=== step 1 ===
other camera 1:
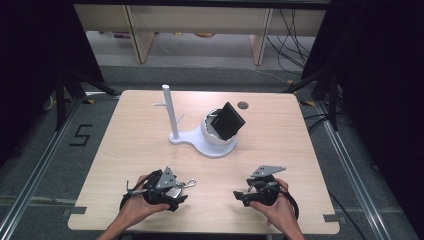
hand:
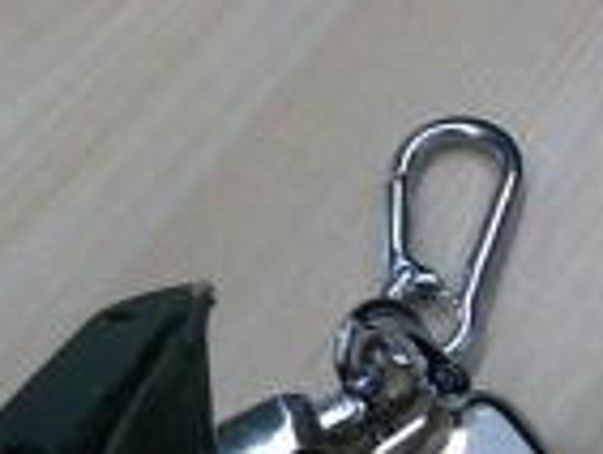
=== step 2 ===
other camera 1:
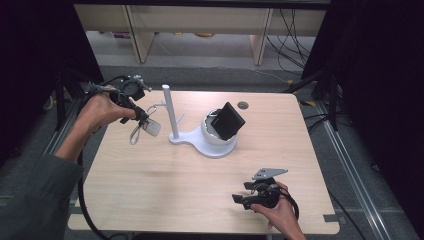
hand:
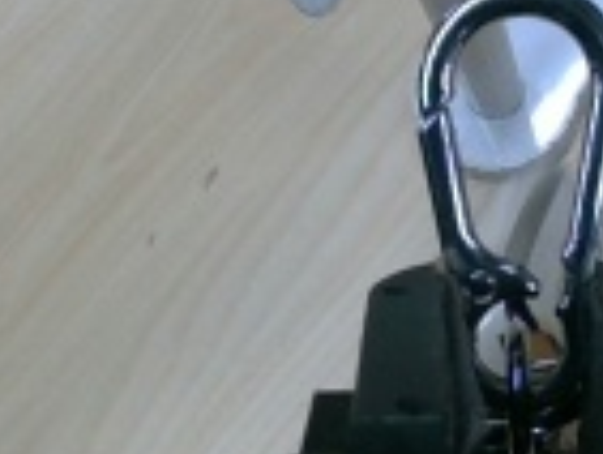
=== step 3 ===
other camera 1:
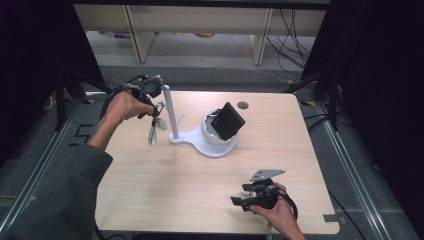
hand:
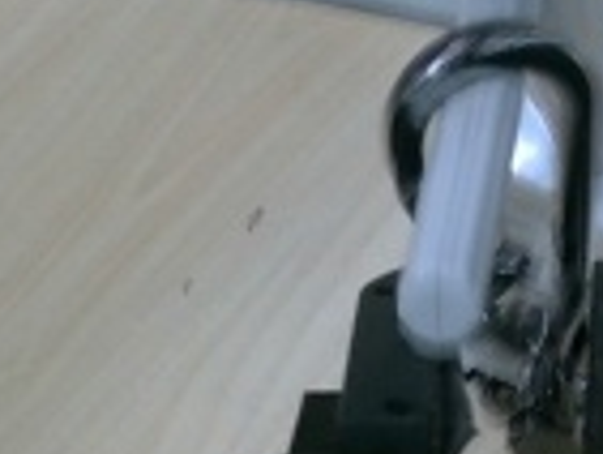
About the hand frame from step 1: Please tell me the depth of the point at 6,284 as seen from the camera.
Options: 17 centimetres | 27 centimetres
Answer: 17 centimetres
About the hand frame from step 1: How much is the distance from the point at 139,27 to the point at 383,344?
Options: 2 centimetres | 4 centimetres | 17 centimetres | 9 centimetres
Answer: 9 centimetres
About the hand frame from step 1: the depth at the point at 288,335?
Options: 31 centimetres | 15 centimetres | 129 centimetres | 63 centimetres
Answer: 15 centimetres
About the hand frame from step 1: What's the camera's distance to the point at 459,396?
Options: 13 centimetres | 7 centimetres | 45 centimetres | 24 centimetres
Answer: 13 centimetres
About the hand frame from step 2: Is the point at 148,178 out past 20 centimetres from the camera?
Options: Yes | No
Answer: Yes
